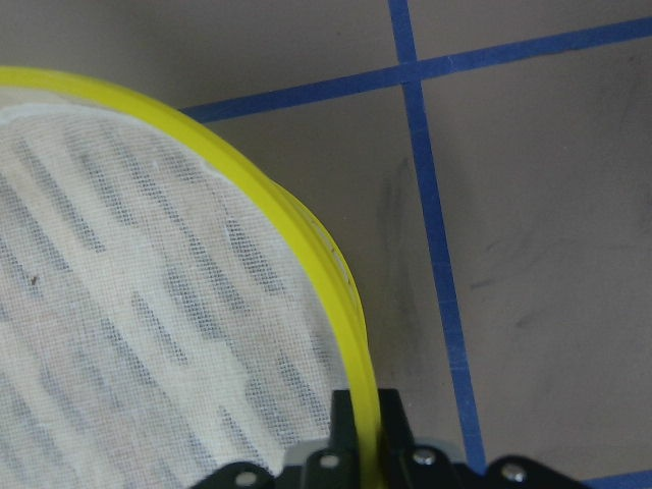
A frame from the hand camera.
> Measure how far the spot at (628, 86) and the spot at (158, 425) are from each other. (Unit: millimeters)
275 mm.
> At what distance from the camera does the spot at (628, 86) appear (millimeters)?
247 mm.
> Compute the depth of the spot at (355, 53) in camera coordinates. (Unit: millimeters)
253 mm.
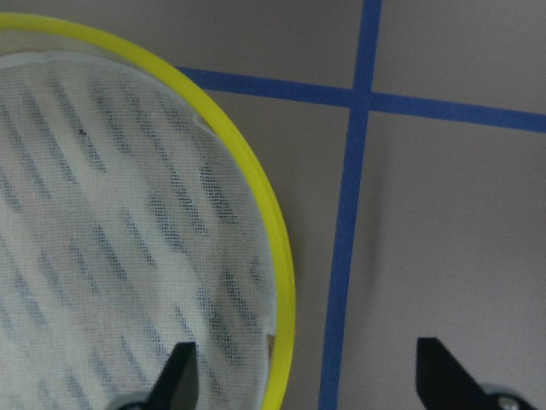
> Measure how far the spot at (331, 157) and the spot at (165, 325) are from each other. (Unit: millimeters)
116 mm.
> At what distance from the camera does the spot at (169, 311) appear (millimeters)?
182 mm.
> Compute the depth of the spot at (515, 345) in camera coordinates. (Unit: millimeters)
204 mm.
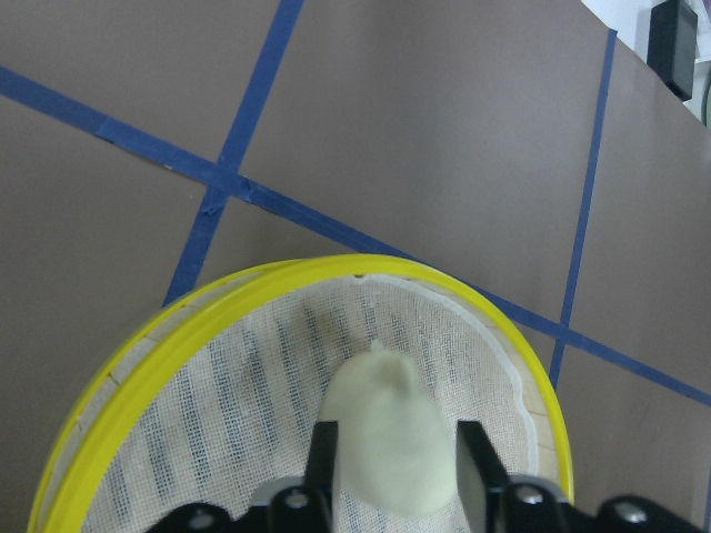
> Measure how far the spot at (450, 96) and the spot at (151, 144) are from each other. (Unit: millimeters)
170 mm.
> At what distance from the camera does the spot at (491, 472) appear (millimeters)?
126 mm.
> Compute the depth of the spot at (87, 110) in camera coordinates. (Unit: millimeters)
196 mm.
